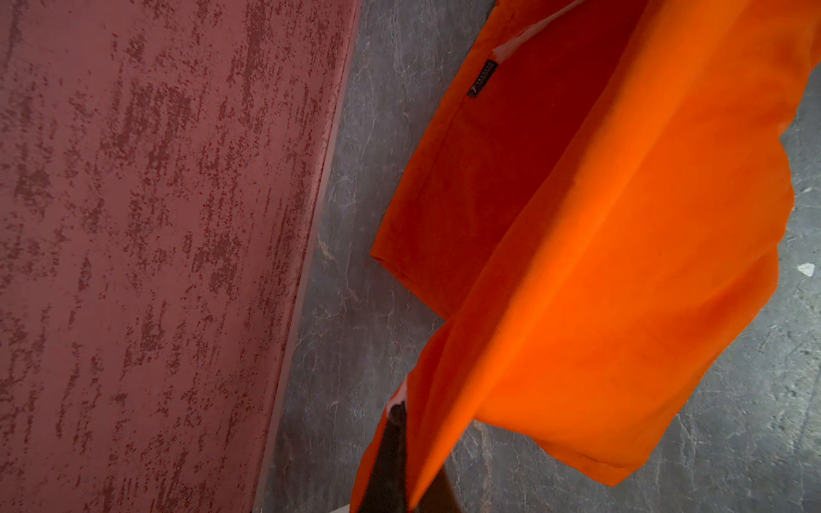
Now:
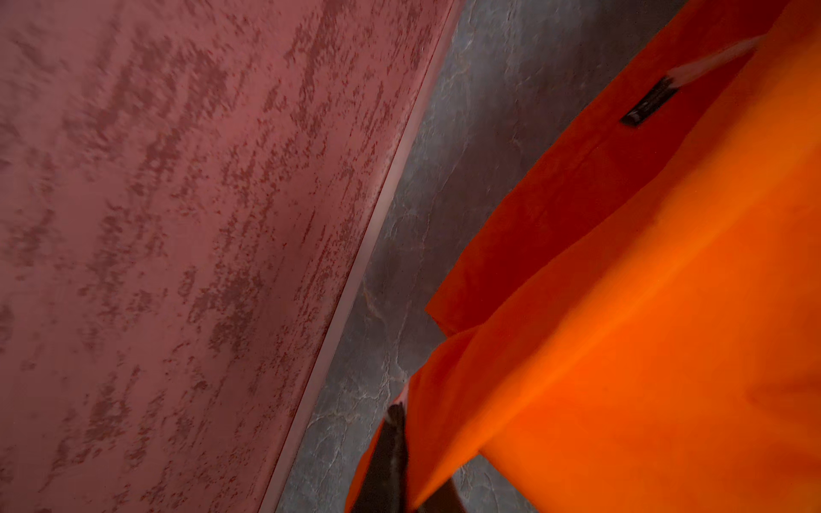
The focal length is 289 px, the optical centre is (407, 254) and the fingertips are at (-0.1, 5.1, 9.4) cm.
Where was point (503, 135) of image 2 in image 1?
[397, 110]
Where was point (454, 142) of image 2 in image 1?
[366, 121]
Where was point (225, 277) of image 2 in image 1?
[213, 239]
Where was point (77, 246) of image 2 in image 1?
[118, 220]
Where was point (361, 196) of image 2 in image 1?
[307, 173]
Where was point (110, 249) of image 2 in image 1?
[137, 221]
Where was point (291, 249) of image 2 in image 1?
[258, 217]
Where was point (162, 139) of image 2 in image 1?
[156, 147]
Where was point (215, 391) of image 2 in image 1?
[220, 323]
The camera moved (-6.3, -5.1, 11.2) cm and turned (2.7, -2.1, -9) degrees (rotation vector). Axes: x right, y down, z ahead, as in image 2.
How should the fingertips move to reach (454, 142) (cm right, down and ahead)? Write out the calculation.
Same point in image 1: (366, 121)
Lens distortion: small
Corrected for the turn = (366, 121) rotated by (-2.7, 2.1, 9) degrees = (397, 134)
Parallax in x = 397 - 454 = -57 px
Pixels from centre = 397 - 407 = -10 px
Depth = (focal length * move right - pixels from centre * move ahead) / parallax = (289 * (-6.3) - (-10) * 11.2) / (-57) = (-1820.7 - (-112)) / (-57) = -1708.7 / (-57) = 30.0 cm
Right of the camera: about 4.8 cm
Down from the camera: about -10.8 cm
From the fingertips = (right, down, depth) - fingertips = (4.8, -10.8, 30.0) - (-0.1, 5.1, 9.4) = (4.9, -15.9, 20.6) cm
Would the fingertips close on that exact spot? no
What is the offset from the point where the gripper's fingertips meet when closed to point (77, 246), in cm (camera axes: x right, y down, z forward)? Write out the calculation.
Same point in image 1: (118, 220)
Lens distortion: small
Corrected for the turn = (118, 220) rotated by (-2.7, 2.1, 9) degrees = (148, 193)
Parallax in x = 148 - 77 = 71 px
Pixels from centre = 148 - 407 = -259 px
Depth = (focal length * move right - pixels from centre * move ahead) / parallax = (289 * (-6.3) - (-259) * 11.2) / 71 = (-1820.7 - (-2900.8)) / 71 = 1080.1 / 71 = 15.2 cm
Right of the camera = (x - centre x) * depth / focal length = (77 - 407) * 15.2 / 289 = -17.4 cm
Down from the camera = (y - centre y) * depth / focal length = (246 - 254) * 15.2 / 289 = -0.4 cm
From the fingertips = (right, down, depth) - fingertips = (-17.4, -0.4, 15.2) - (-0.1, 5.1, 9.4) = (-17.3, -5.5, 5.8) cm
Would the fingertips close on that exact spot? no
